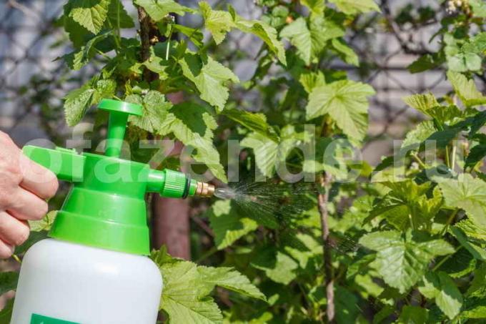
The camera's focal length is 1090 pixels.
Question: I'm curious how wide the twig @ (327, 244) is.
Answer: 0.9cm

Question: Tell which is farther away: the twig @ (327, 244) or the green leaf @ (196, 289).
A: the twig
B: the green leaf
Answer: A

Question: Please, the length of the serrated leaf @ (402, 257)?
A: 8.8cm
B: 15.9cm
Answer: A

